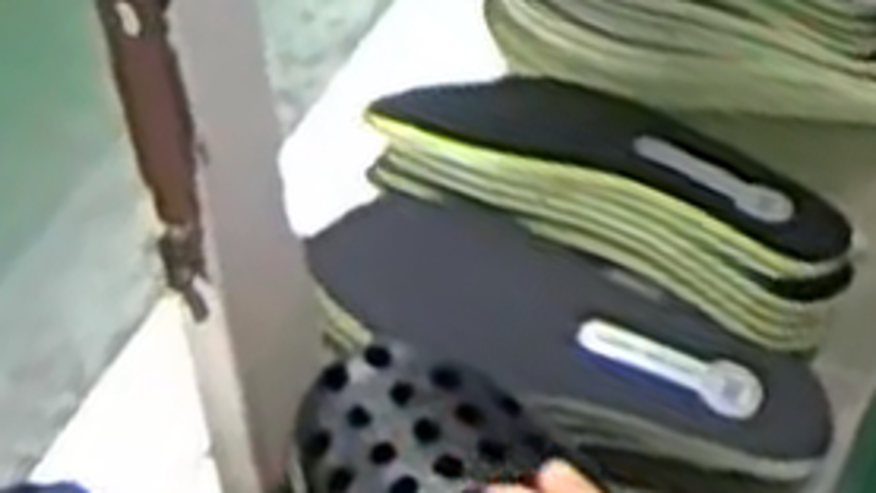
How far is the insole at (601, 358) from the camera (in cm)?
74.3
